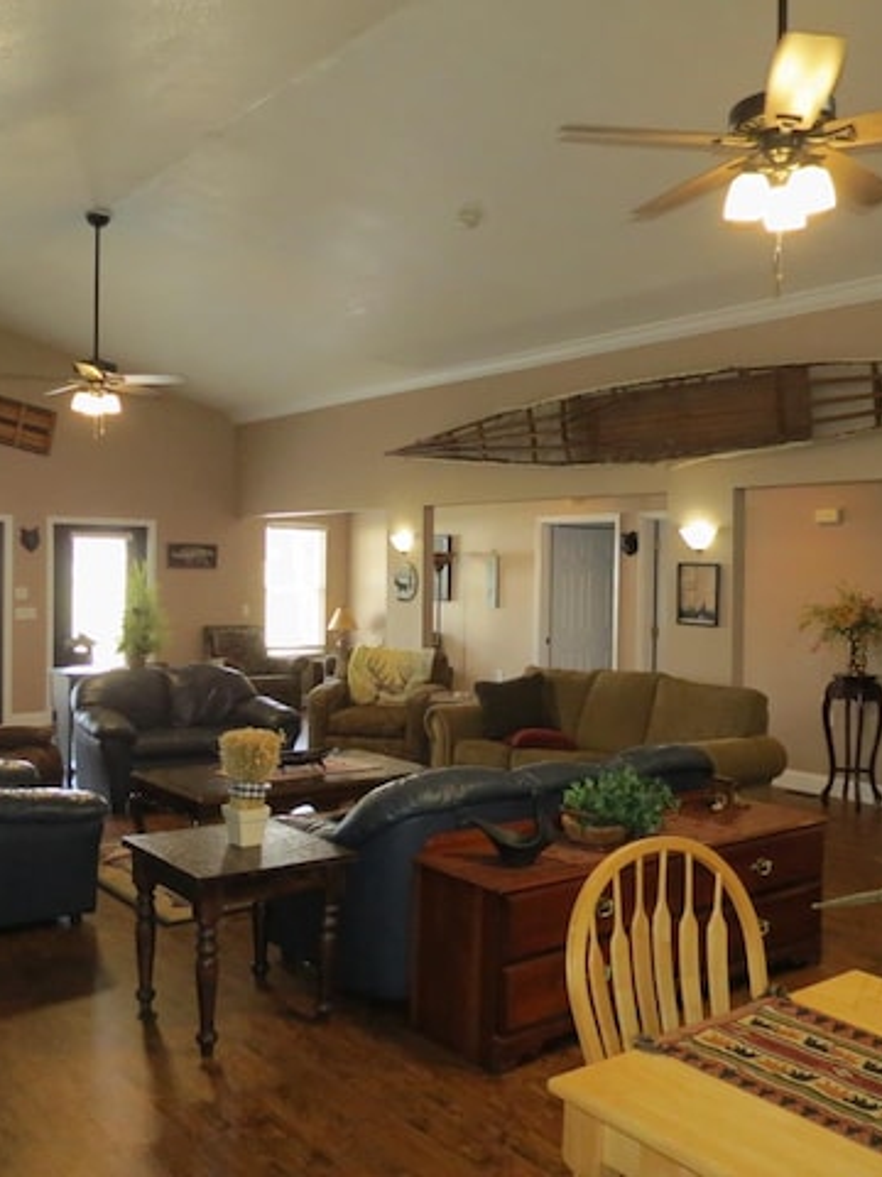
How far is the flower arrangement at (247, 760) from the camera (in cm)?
363.5
